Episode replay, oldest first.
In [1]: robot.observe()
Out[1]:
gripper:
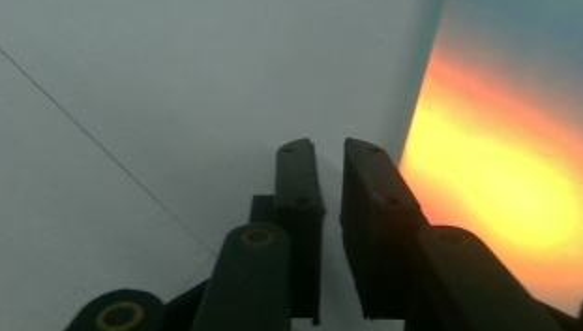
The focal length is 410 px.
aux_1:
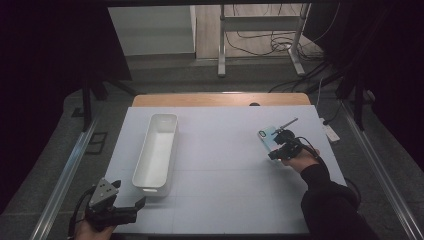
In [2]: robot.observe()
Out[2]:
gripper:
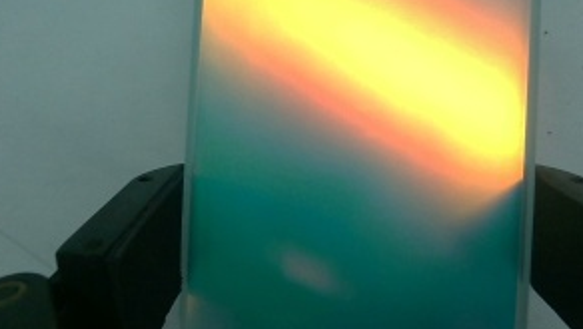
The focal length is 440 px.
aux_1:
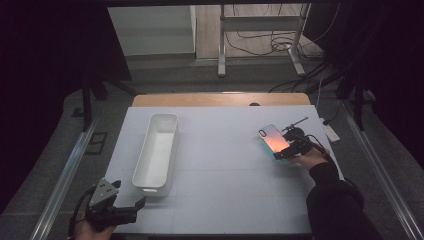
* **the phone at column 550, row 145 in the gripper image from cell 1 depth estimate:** 12.3cm
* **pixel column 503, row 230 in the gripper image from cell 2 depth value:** 8.0cm
